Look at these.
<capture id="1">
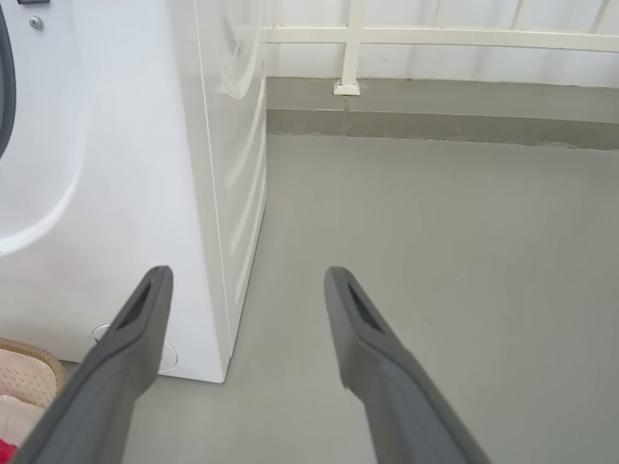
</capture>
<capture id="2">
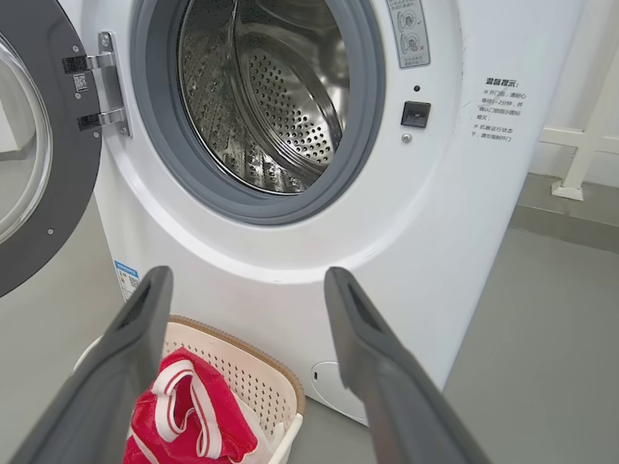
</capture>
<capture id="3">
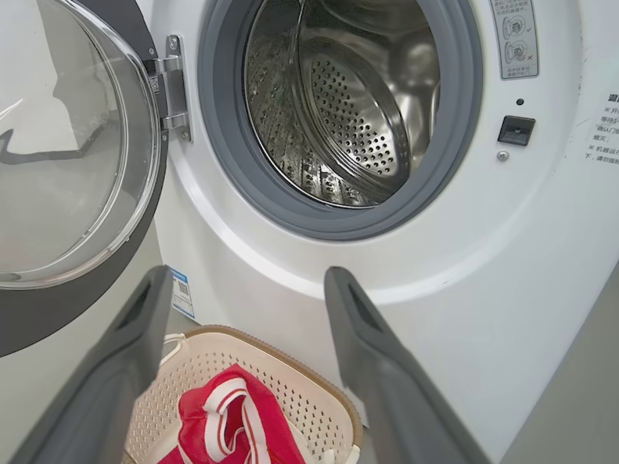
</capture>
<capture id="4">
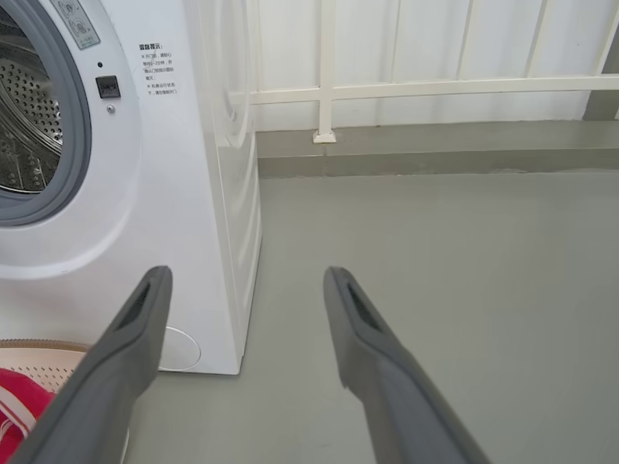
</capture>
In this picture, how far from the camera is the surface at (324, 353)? Roughly 64.1 centimeters.
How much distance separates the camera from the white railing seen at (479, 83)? Roughly 120.0 centimeters.
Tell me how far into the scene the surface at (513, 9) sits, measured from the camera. Roughly 112.2 centimeters.
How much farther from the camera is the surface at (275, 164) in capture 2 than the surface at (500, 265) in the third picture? 38.6 centimeters.
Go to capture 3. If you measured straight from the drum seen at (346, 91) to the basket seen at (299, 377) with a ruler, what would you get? Roughly 49.2 centimeters.
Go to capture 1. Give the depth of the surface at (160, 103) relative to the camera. Roughly 22.9 centimeters.
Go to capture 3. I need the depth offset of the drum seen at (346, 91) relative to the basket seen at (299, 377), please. Roughly 19.9 centimeters.
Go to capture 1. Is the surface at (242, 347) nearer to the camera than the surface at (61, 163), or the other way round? The surface at (61, 163).
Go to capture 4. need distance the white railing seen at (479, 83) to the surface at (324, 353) Roughly 95.7 centimeters.
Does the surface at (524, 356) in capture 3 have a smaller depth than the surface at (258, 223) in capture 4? Yep.
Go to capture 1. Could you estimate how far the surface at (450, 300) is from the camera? Roughly 62.8 centimeters.
